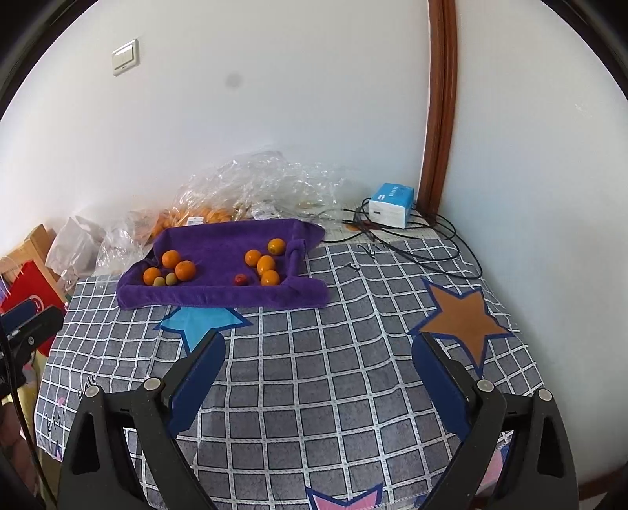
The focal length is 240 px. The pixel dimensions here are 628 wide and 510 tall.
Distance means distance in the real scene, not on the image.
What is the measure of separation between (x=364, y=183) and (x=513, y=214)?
408 mm

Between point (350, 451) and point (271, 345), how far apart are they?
6.95 inches

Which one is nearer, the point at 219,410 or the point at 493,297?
the point at 219,410

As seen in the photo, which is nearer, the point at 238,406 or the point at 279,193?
the point at 238,406

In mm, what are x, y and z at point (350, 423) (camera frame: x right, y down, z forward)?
(36, 177, 231)

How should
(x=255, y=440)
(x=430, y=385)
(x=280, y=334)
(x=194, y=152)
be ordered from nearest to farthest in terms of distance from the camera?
(x=430, y=385) → (x=255, y=440) → (x=280, y=334) → (x=194, y=152)

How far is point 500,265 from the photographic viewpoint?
1.341 feet

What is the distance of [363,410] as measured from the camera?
0.240m

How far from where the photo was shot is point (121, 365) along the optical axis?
265mm

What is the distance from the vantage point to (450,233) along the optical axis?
0.556 m

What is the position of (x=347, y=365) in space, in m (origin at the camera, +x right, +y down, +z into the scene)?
(0.037, 0.126, 0.289)

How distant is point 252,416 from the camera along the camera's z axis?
9.29 inches

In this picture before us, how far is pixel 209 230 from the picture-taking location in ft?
1.673

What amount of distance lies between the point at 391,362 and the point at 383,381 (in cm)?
2.8

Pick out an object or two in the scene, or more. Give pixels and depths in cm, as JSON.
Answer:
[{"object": "purple towel", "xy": [220, 243], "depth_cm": 50.3}, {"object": "tiny red fruit", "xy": [240, 279], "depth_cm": 39.2}]

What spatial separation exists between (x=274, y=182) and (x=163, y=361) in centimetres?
45.4

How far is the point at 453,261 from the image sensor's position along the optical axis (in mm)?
448

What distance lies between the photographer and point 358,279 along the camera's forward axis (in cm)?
39.9
